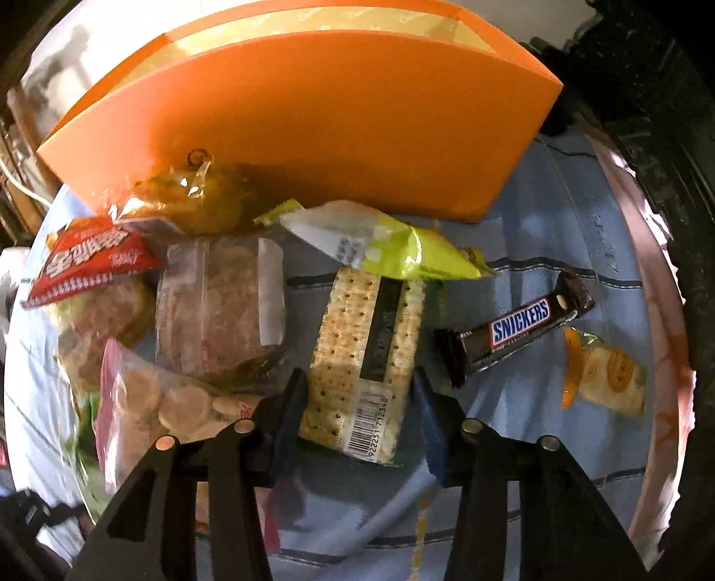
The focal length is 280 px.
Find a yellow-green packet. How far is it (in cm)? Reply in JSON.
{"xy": [401, 250], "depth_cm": 10.3}
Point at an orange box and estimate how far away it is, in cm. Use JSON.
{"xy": [313, 133], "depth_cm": 11.0}
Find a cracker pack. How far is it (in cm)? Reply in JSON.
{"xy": [366, 339], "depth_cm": 11.8}
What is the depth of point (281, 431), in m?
0.08
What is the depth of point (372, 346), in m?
0.12
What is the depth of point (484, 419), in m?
0.13
